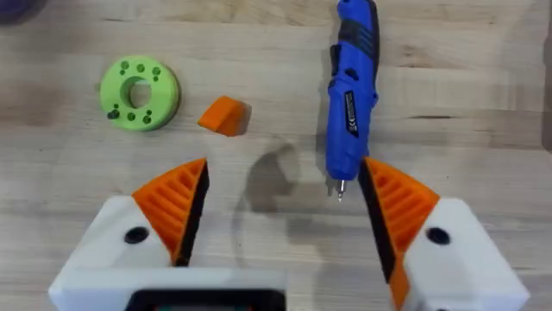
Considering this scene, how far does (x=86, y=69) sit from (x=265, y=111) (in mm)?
229

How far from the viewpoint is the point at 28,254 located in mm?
391

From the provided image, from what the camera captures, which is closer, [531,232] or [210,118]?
[210,118]

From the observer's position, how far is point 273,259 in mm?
378

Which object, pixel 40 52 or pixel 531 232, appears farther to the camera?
pixel 40 52

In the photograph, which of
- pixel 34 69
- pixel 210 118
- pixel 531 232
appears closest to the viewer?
pixel 210 118

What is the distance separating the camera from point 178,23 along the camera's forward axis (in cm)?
38.8

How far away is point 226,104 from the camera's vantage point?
0.324 meters

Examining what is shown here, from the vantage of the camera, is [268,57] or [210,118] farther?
[268,57]

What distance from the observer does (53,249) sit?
0.390 meters

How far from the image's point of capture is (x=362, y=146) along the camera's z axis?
33.6 cm

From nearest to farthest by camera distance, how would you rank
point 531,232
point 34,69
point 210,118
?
point 210,118
point 531,232
point 34,69

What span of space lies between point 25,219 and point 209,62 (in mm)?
300

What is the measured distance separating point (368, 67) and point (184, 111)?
22.2 cm

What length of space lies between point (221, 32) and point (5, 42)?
273mm

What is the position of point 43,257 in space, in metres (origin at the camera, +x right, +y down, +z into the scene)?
(-0.292, 0.132, 0.390)

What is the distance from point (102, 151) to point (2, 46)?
0.609ft

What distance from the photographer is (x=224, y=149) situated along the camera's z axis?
38.3 cm

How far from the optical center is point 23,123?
0.393m

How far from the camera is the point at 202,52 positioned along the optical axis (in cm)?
38.6

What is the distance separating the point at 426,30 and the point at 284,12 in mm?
172

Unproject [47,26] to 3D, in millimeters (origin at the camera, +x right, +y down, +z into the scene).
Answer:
(-290, -156, 394)

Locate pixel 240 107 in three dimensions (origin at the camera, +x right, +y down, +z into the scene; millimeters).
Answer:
(-44, -48, 352)
